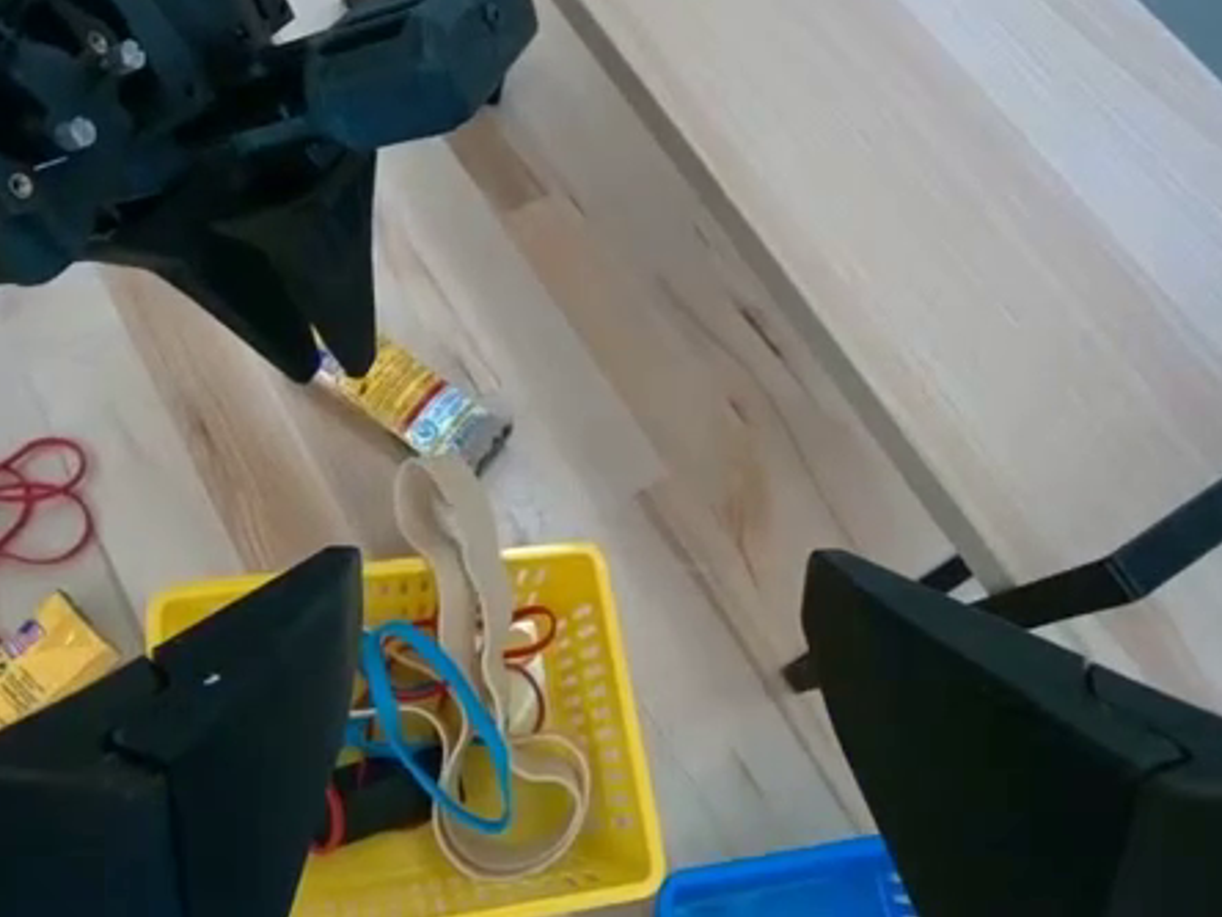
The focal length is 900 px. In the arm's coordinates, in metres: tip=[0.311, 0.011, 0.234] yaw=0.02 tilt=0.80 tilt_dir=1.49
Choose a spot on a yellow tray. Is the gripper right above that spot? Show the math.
Yellow tray: at (386, 879)
Where the gripper would land: (467, 748)
Error right in the image ~ -0.025 m
Error up in the image ~ -0.042 m
Image right, in the arm's axes = (cos(yaw), sin(yaw)) = (cos(0.02), sin(0.02)) = (1.000, 0.020)
Image up, in the arm's axes = (-sin(yaw), cos(yaw)) = (-0.020, 1.000)
Move = error right * image right + error up * image up = -0.025 * (1.000, 0.020) + (-0.042) * (-0.020, 1.000) = (-0.024, -0.043) m
Goal = tip + move = (0.311, 0.011) + (-0.024, -0.043) = (0.287, -0.032) m
Distance to move = sqrt((-0.024)**2 + (-0.043)**2) = 0.049 m
Lined up (within 0.02 m)? 0.049 >= 0.02, so no
